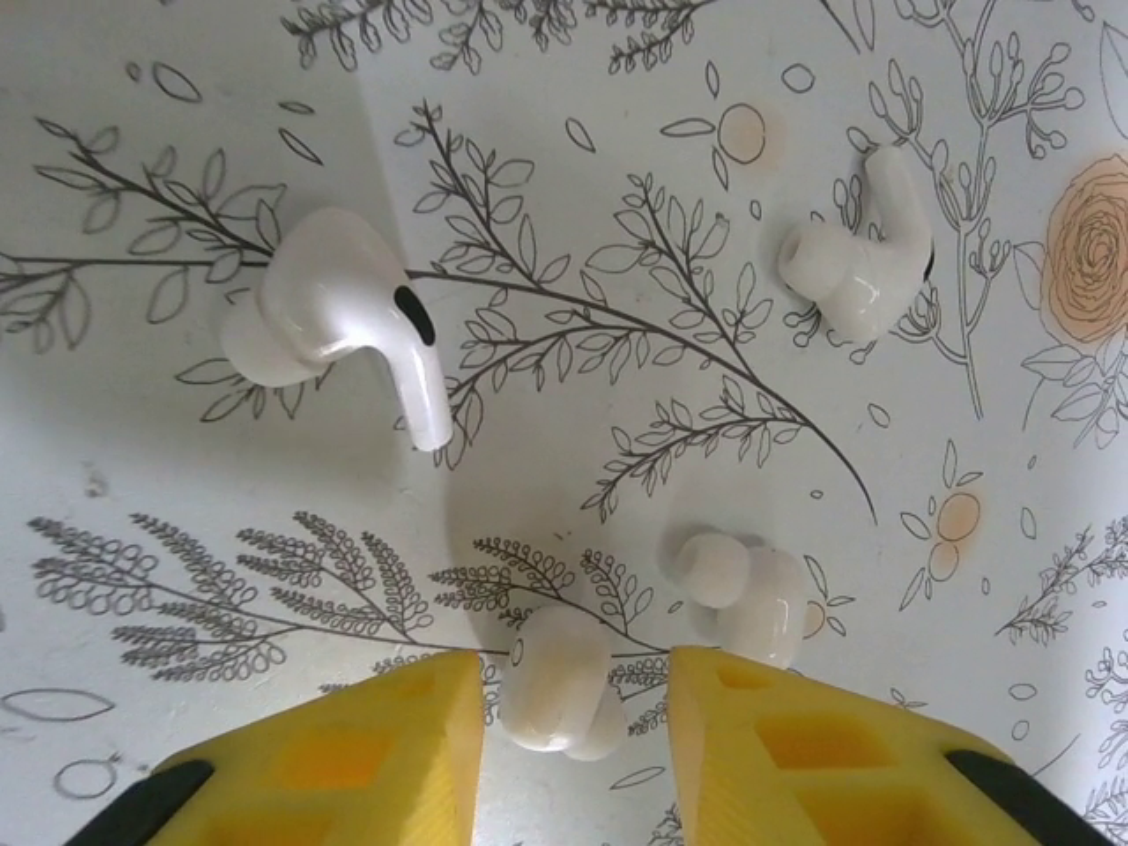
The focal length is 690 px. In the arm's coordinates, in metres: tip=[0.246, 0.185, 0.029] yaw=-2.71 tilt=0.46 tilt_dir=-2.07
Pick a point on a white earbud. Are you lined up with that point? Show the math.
White earbud: pixel (864, 282)
Where the gripper would land: (547, 646)
Offset right in the image ≈ 0.051 m
Offset up in the image ≈ 0.054 m
Image right, in the arm's axes = (cos(yaw), sin(yaw)) = (cos(-2.71), sin(-2.71)) = (-0.908, -0.418)
Image up, in the arm's axes = (-sin(yaw), cos(yaw)) = (0.418, -0.908)
Move = offset right × image right + offset up × image up = 0.051 × (-0.908, -0.418) + 0.054 × (0.418, -0.908) = (-0.024, -0.070) m
Goal = tip + move = (0.246, 0.185) + (-0.024, -0.070) = (0.222, 0.115) m
Length of the move = √((-0.024)² + (-0.070)²) = 0.074 m
Lined up (within 0.02 m)? 0.074 ≥ 0.02, so no
